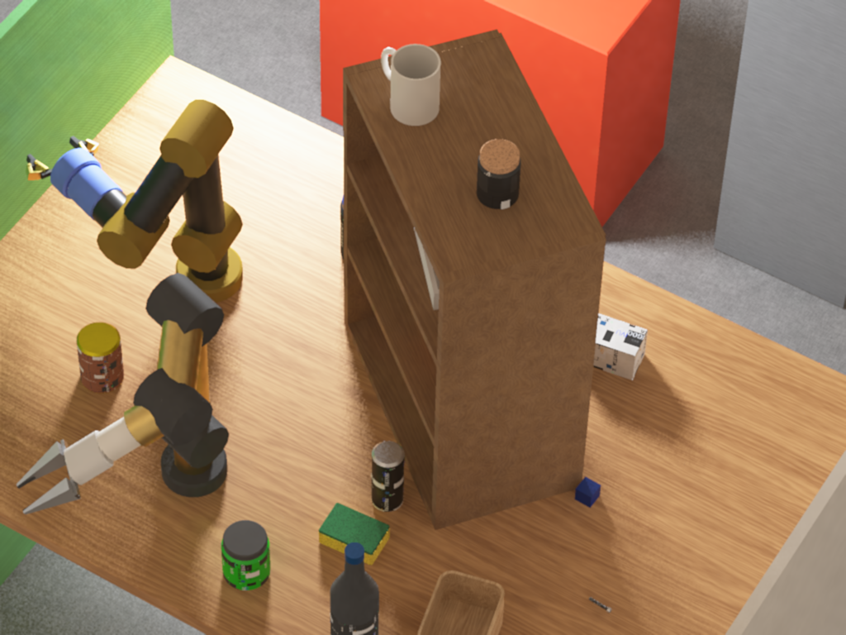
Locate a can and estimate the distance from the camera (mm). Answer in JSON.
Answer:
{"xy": [100, 357], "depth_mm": 5138}

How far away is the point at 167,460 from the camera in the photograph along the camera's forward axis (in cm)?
509.3

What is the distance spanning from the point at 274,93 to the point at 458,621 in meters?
2.222

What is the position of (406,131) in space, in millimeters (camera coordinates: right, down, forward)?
(-26, -285, 4740)

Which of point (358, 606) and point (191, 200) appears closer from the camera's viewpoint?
point (358, 606)

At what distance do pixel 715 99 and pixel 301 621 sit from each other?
2.352m

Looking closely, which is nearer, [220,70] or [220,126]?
[220,126]

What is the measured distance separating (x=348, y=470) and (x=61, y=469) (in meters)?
0.477

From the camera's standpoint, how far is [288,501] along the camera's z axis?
5089mm

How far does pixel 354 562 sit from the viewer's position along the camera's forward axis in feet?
15.312

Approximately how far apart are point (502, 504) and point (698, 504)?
32.6 cm

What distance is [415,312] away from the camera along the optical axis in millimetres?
4785

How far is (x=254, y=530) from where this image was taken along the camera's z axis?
493.2cm

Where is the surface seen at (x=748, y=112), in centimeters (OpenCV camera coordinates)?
(66.2, -41.6, 627.1)

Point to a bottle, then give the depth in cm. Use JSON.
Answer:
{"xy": [354, 597], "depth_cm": 472.1}

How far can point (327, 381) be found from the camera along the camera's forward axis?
5.244 meters

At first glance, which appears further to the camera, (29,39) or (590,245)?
(29,39)

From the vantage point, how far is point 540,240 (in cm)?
460.9

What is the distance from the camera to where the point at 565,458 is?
5031mm
